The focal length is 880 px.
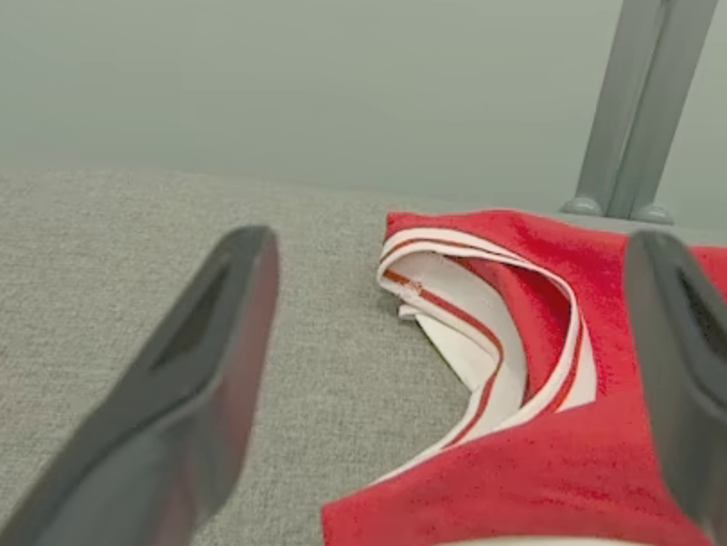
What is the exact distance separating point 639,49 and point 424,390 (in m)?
0.502

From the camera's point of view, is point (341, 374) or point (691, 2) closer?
point (341, 374)

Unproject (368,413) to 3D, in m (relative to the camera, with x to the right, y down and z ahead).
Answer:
(0.003, 0.048, 0.309)

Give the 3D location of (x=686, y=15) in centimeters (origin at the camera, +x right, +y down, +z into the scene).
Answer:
(26.9, -21.4, 69.8)

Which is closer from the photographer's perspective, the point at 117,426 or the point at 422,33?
the point at 117,426

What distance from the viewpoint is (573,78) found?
2.392 feet

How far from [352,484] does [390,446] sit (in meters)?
0.021

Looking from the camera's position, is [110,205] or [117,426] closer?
[117,426]

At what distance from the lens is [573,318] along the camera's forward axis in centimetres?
31.2

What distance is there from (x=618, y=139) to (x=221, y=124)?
34.9 centimetres

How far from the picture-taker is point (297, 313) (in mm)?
355

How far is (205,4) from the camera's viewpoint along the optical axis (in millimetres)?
711

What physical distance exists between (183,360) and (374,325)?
0.270 m

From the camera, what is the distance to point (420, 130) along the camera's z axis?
0.759m

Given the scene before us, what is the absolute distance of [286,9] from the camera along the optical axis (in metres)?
0.711

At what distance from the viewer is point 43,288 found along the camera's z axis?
1.175ft

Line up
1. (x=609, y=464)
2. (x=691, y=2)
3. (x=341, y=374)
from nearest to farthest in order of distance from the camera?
(x=609, y=464) < (x=341, y=374) < (x=691, y=2)

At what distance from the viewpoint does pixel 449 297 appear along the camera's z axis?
1.148 feet

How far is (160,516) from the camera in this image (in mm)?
75

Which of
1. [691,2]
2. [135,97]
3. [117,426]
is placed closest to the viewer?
[117,426]

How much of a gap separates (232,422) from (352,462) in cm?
20.8

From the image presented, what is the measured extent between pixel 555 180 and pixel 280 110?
0.252m

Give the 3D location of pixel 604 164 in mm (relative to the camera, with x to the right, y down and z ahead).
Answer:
(217, -98, 771)
